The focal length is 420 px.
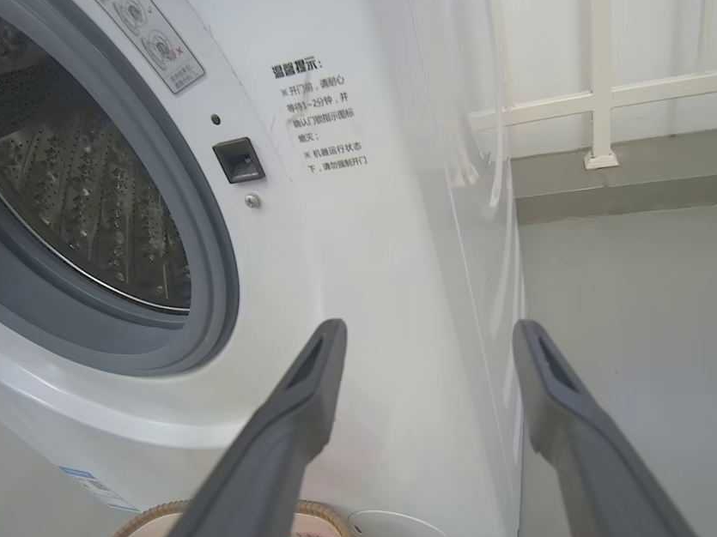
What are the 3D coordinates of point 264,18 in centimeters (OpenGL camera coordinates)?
(-3.3, 9.0, -15.4)

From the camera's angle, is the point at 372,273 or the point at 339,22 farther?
the point at 372,273

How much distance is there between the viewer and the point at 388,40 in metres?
0.15

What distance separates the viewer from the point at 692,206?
28.54 inches

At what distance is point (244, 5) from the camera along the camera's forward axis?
154 mm

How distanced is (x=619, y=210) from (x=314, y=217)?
79.5 centimetres

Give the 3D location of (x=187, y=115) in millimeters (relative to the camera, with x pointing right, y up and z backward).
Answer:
(-81, 73, -210)

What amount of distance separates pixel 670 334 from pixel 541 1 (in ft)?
1.95

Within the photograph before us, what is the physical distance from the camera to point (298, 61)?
0.518 ft

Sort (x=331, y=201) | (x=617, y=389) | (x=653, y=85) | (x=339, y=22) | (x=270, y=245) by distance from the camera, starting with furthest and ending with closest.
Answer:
(x=653, y=85)
(x=617, y=389)
(x=270, y=245)
(x=331, y=201)
(x=339, y=22)

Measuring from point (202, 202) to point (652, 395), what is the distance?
1.791ft

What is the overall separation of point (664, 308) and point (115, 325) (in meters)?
0.71

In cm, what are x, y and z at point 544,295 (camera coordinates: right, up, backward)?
(31.8, -4.8, -68.3)

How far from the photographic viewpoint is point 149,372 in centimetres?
37.0

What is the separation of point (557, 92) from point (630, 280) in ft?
1.27

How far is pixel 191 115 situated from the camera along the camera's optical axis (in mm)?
210

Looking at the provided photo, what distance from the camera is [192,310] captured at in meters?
0.30

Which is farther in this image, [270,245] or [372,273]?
[270,245]

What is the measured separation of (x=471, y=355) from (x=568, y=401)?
0.17 meters

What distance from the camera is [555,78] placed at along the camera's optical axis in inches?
29.40

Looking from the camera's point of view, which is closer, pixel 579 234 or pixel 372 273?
pixel 372 273

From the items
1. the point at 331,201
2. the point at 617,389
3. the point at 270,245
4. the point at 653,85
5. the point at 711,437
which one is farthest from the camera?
the point at 653,85

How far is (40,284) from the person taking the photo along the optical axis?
412 mm
